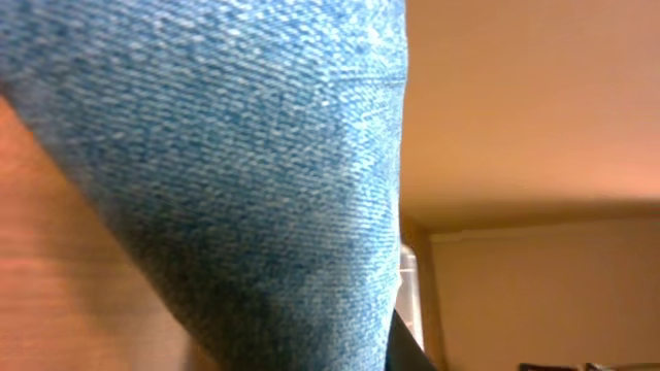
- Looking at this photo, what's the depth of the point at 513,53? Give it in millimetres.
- I'd say 375 millimetres.
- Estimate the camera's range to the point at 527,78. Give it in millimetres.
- It's roughly 414 millimetres from the lens.
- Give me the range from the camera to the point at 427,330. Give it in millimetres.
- 945 millimetres.
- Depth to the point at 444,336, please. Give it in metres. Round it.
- Roughly 1.06 metres.
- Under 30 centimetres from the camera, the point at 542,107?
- no
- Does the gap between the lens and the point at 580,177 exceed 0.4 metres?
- yes
